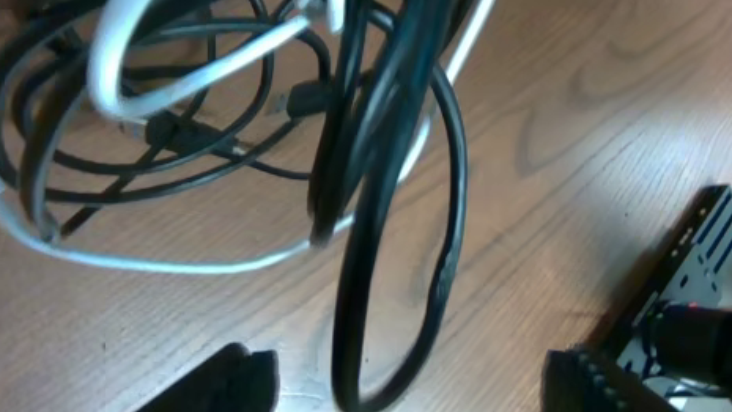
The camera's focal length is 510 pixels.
Operator: Is it the spot at <107, 180> or the spot at <488, 184> that's closer to the camera?
Robot: The spot at <107, 180>.
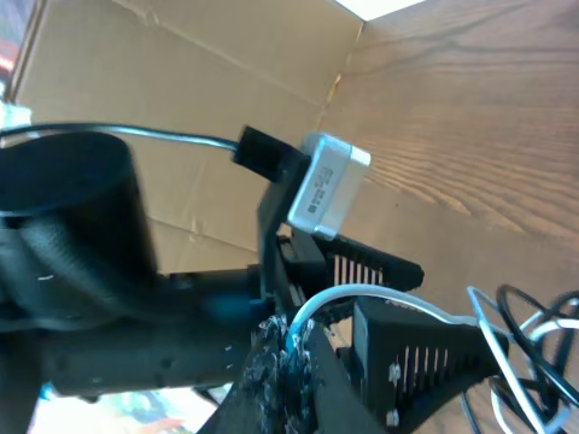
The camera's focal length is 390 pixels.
Operator: Is it the spot at <455, 41> or the spot at <88, 250> that's closer to the camera?
Robot: The spot at <88, 250>.
